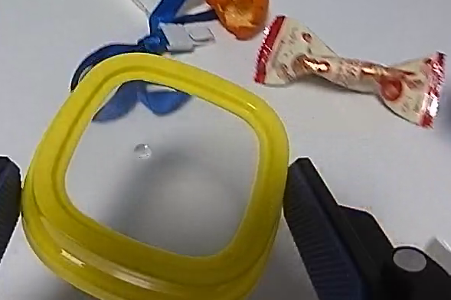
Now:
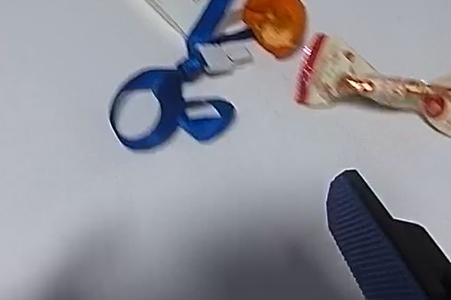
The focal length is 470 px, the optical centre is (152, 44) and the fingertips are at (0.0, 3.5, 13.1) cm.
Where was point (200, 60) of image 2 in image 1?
[162, 37]
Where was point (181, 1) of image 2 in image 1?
out of view
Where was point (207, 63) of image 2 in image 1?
[168, 41]
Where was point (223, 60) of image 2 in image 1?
[185, 39]
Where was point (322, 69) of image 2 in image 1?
[280, 49]
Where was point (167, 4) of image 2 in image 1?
out of view
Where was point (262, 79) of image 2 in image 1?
[222, 58]
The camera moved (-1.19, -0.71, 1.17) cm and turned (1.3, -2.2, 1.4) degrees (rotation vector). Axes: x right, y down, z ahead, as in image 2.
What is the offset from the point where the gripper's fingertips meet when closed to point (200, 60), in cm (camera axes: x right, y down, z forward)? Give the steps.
In image 1: (162, 37)
Lens distortion: small
Corrected for the turn = (162, 37) rotated by (-1.3, 2.2, -1.4) degrees = (180, 47)
Disparity in x = 180 - 200 = -20 px
Pixels from centre = 180 - 152 = 28 px
Depth = (focal length × move right - pixels from centre × move ahead) / disparity = (470 × (-1.19) - 28 × 1.17) / (-20) = (-559.3 - 32.76) / (-20) = -592.06 / (-20) = 29.6 cm
Right of the camera = (x - centre x) × depth / focal length = (200 - 152) × 29.6 / 470 = 3.0 cm
Down from the camera = (y - centre y) × depth / focal length = (60 - 44) × 29.6 / 470 = 1.0 cm
Offset = (right, down, depth) - fingertips = (3.0, 1.0, 29.6) - (0.0, 3.5, 13.1) = (3.0, -2.5, 16.5) cm
Would closing now pinch that exact spot? no
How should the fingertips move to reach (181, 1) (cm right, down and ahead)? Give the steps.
In image 1: out of view, so can't triangulate
Estimated depth ≈ 32.8 cm
Right of the camera = (x - centre x) × depth / focal length = (181 - 152) × 32.8 / 470 = 2.0 cm
Down from the camera = (y - centre y) × depth / focal length = (1 - 44) × 32.8 / 470 = -3.0 cm
Offset = (right, down, depth) - fingertips = (2.0, -3.0, 32.8) - (0.0, 3.5, 13.1) = (2.0, -6.5, 19.7) cm
Would closing now pinch that exact spot? no
